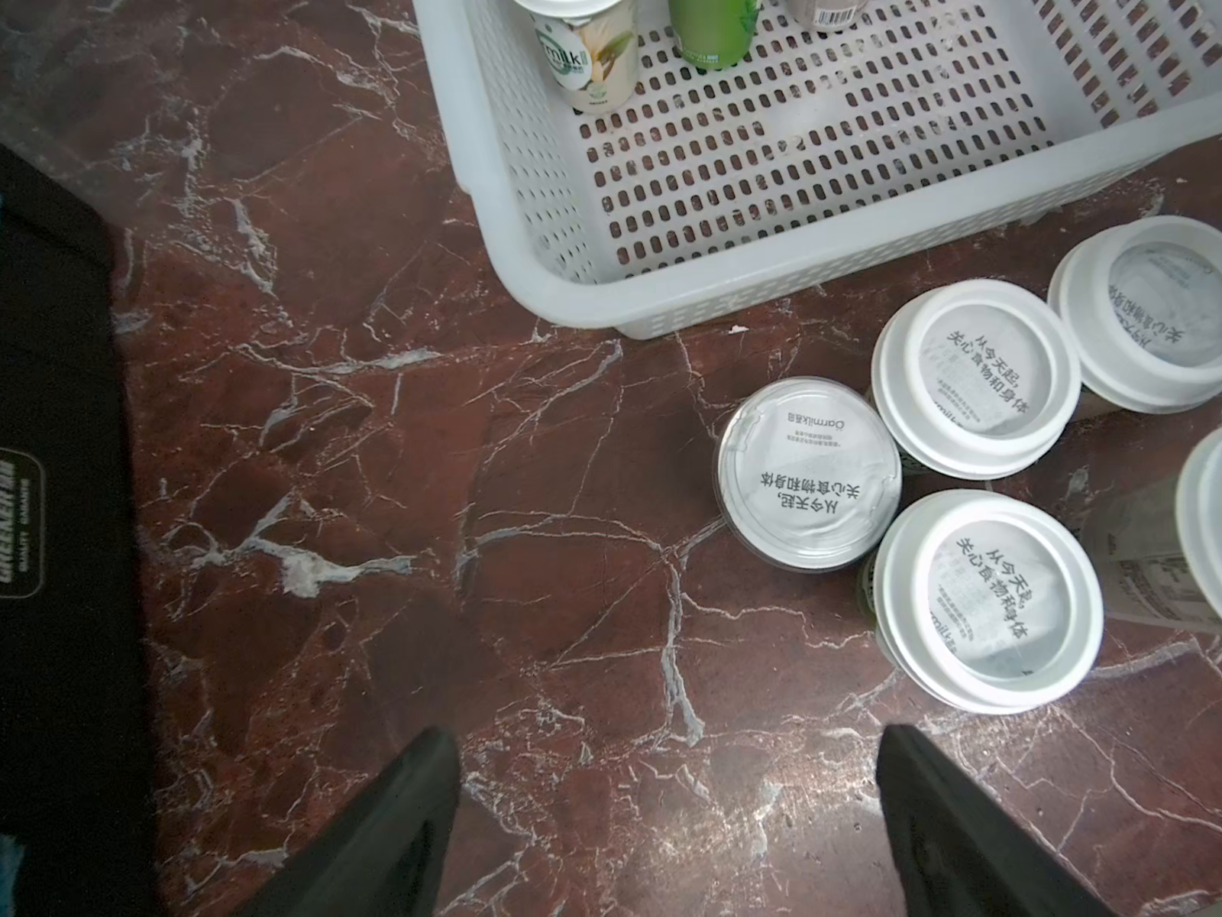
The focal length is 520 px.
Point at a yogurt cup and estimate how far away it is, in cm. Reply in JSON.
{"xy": [807, 469], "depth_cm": 20.6}
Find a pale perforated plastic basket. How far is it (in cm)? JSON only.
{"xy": [884, 138], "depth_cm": 29.6}
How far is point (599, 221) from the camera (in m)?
0.286
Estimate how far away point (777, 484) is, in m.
0.205
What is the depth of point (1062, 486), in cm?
25.6
